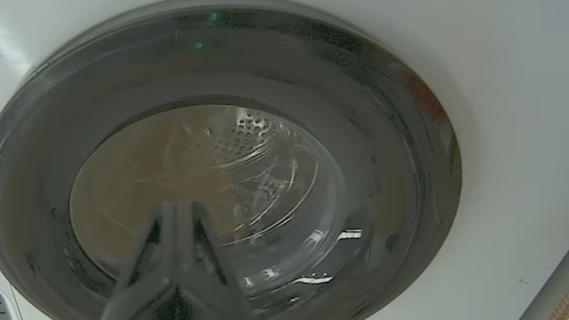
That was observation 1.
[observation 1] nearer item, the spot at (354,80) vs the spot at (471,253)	The spot at (354,80).
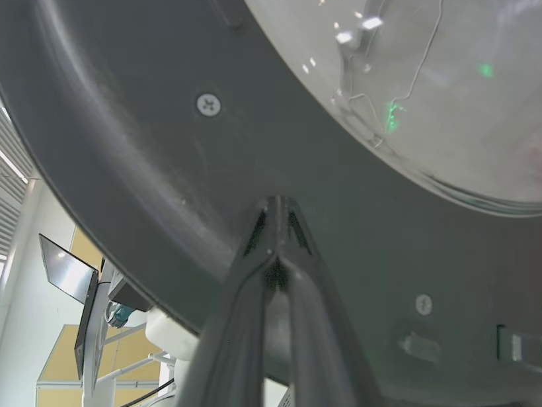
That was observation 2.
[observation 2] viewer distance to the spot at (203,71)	127 millimetres.
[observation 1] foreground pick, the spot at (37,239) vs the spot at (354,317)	The spot at (37,239).
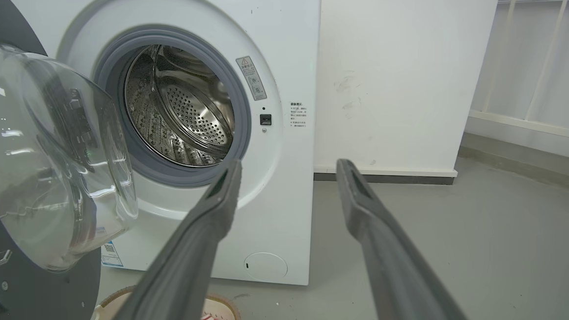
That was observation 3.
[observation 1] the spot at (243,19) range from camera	355 millimetres.
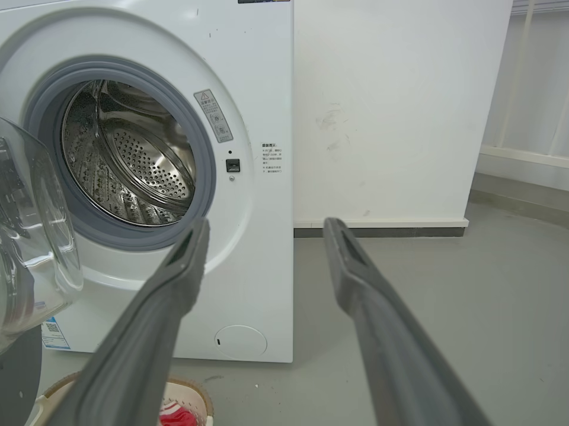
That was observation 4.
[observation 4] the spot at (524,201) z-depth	1383 millimetres.
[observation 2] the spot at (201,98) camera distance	126 millimetres.
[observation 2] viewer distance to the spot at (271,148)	131 millimetres.
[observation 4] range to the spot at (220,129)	450 millimetres.
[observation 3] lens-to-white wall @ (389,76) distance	957 millimetres.
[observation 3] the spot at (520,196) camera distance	1043 millimetres.
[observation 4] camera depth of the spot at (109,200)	642 millimetres.
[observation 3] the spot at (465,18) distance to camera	847 millimetres.
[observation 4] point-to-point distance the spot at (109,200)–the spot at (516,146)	1659 millimetres.
